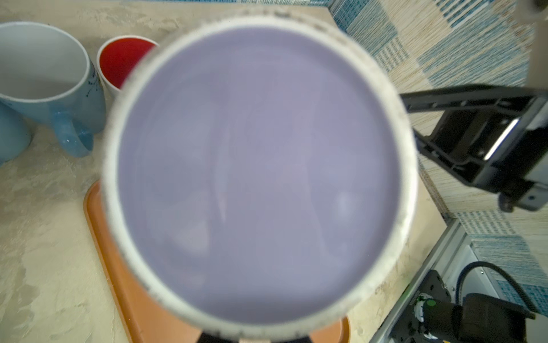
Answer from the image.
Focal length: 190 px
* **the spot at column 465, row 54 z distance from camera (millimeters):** 446
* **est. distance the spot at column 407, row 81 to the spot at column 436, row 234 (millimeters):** 401
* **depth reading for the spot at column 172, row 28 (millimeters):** 369
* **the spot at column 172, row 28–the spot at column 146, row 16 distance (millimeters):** 45
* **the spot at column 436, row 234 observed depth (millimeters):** 505
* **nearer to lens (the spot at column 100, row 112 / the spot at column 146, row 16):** spot at column 100, row 112
